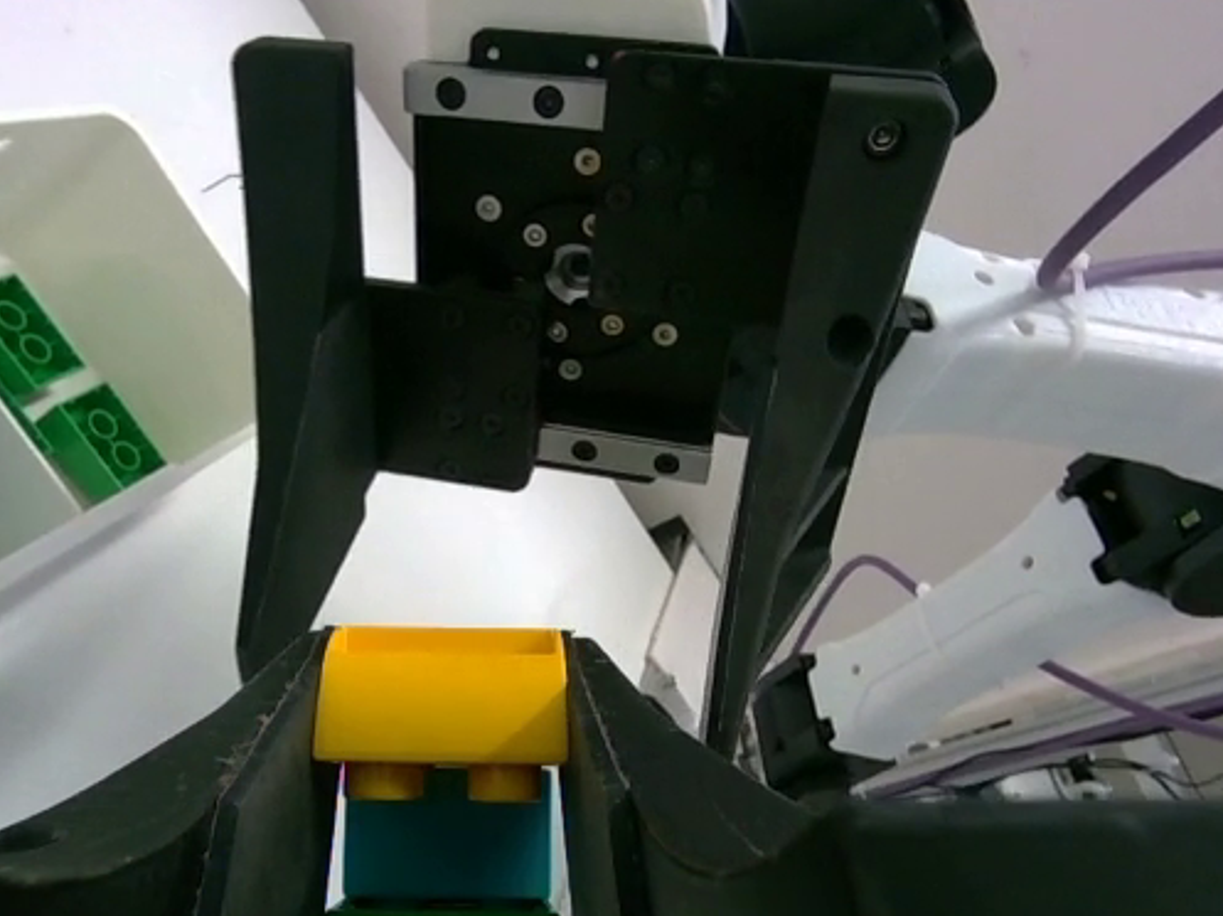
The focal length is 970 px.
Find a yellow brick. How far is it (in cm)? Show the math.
Position in the image: (409, 695)
Edges: (441, 629), (441, 764)
Size in pixels = 764 - 629 = 135 px
True size ≈ 1.8 cm
Distance = focal length · true size / size in pixels = 970 · 1.8 / 135 = 12.9 cm
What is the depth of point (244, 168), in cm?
18.6
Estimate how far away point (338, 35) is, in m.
0.806
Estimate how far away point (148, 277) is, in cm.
41.5
